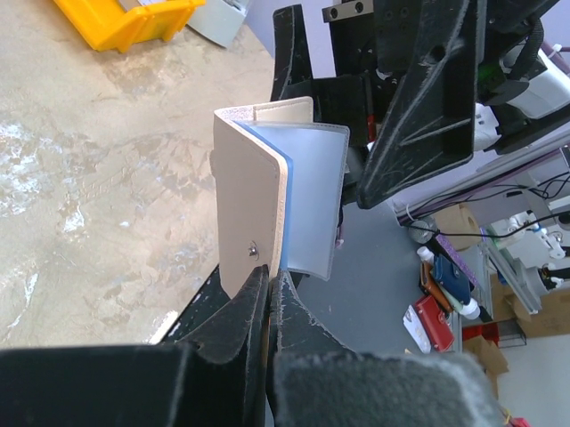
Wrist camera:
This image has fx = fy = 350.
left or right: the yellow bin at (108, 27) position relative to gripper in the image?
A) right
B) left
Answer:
B
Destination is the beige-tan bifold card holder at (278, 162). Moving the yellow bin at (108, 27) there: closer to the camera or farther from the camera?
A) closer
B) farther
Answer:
A
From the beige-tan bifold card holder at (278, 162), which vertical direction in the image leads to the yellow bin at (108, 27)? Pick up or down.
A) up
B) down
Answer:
A
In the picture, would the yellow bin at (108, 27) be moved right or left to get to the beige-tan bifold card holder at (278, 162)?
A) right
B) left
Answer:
A
